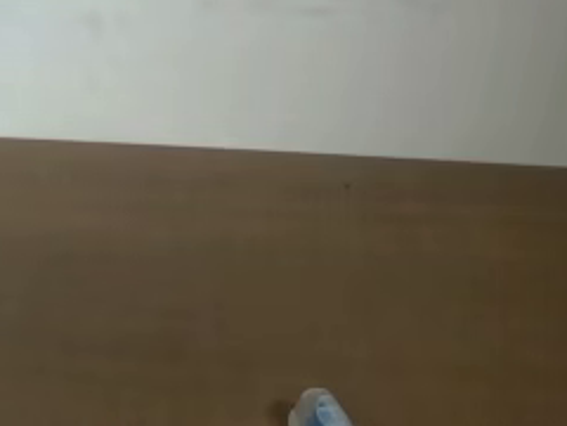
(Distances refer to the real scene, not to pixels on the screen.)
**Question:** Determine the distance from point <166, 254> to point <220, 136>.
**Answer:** 6.8 inches

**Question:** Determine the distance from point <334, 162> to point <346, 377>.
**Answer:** 10.5 inches

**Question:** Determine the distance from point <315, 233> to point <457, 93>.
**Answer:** 7.2 inches

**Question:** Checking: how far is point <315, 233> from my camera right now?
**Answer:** 20.4 inches

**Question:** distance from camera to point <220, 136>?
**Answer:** 24.5 inches

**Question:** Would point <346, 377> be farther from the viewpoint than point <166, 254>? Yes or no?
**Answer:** No

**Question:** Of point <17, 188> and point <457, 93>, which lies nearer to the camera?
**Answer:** Point <17, 188>

